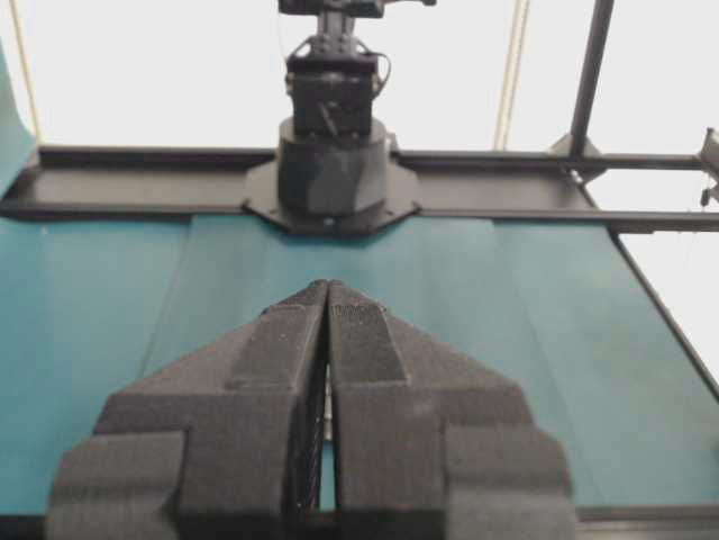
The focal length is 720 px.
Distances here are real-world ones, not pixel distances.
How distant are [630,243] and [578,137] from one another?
248 millimetres

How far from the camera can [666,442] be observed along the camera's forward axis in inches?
21.00

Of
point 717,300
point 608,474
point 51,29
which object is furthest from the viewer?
point 51,29

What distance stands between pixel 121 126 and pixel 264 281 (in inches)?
31.74

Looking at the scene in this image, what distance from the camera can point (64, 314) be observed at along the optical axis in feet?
2.18

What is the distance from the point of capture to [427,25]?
128.7cm

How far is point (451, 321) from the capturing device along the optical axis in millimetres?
660

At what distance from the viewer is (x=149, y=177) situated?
3.131 feet

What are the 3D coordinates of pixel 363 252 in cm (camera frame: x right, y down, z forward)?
(1.9, -1.4, 77.2)

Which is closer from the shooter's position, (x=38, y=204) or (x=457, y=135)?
(x=38, y=204)

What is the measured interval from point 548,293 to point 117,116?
967 mm

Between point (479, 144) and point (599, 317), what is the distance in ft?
2.56

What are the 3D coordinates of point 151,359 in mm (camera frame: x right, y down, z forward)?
(-163, 79, 598)

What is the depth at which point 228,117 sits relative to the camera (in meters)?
1.36

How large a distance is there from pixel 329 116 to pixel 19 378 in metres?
0.39

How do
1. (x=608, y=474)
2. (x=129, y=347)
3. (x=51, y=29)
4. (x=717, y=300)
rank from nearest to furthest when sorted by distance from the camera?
(x=608, y=474) < (x=129, y=347) < (x=717, y=300) < (x=51, y=29)

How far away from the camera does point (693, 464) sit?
0.52 m

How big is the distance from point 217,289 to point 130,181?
1.039 feet

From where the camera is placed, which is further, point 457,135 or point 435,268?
point 457,135

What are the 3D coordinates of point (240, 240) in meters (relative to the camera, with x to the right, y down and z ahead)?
(-0.116, -0.028, 0.790)

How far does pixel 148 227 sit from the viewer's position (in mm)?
826

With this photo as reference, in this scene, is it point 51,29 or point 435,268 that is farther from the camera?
point 51,29

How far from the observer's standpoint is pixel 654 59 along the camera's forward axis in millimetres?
1410
